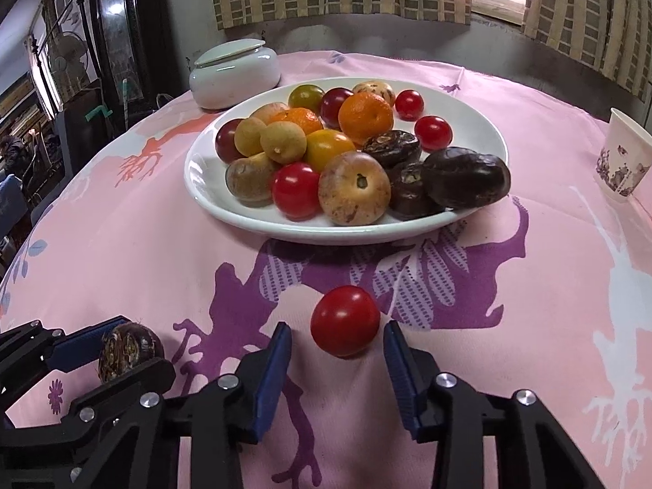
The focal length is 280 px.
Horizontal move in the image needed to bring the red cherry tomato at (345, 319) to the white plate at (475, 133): right.
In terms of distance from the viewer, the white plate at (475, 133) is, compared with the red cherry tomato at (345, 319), farther.
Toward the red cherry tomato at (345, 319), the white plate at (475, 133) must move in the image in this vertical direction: down.
